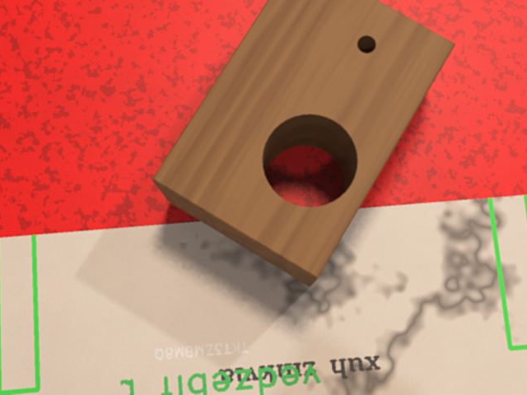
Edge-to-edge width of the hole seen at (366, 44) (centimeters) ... 0.6
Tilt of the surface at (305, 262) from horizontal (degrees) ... 0
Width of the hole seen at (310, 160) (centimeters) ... 3.1
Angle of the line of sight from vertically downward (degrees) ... 10
